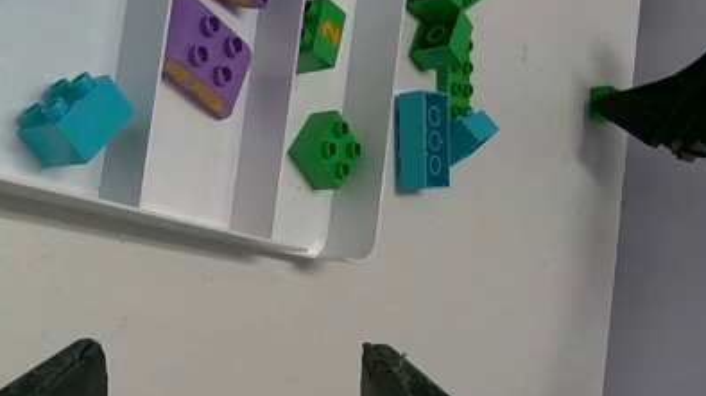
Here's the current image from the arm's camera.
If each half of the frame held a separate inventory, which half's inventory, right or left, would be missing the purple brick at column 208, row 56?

right

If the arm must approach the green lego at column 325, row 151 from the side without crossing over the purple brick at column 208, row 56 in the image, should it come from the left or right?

right

